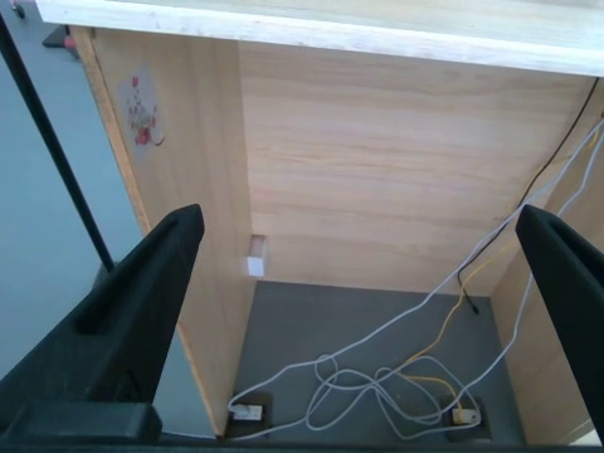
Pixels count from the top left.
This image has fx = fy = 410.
Measured point to point, the surface at (330, 325) and the surface at (10, 178) are 117 centimeters apart.
In this photo, of the surface at (10, 178) and the surface at (330, 325), the more distant one is the surface at (10, 178).
The surface at (43, 273) appears at a camera distance of 127 centimeters.
